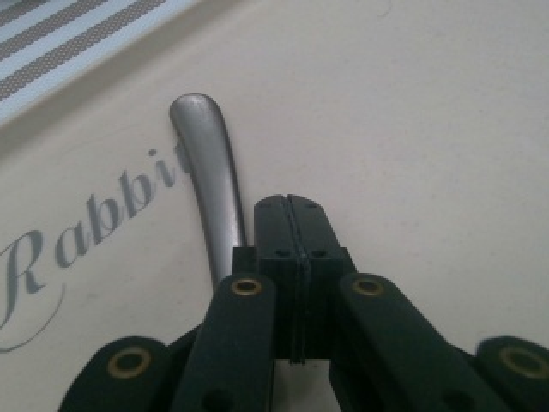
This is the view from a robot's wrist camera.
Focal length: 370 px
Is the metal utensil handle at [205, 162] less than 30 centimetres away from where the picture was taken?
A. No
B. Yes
B
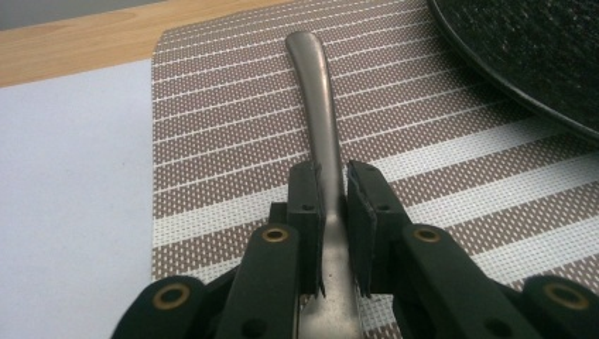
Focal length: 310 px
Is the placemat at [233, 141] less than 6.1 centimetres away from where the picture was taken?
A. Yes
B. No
B
